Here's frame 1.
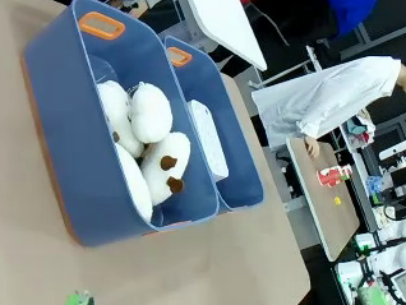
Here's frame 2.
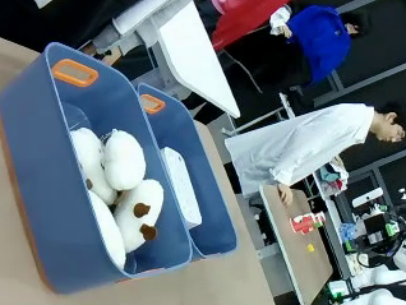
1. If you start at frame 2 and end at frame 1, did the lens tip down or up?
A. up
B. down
B
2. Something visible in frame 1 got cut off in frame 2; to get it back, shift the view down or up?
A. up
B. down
B
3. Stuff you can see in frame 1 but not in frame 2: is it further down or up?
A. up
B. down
B
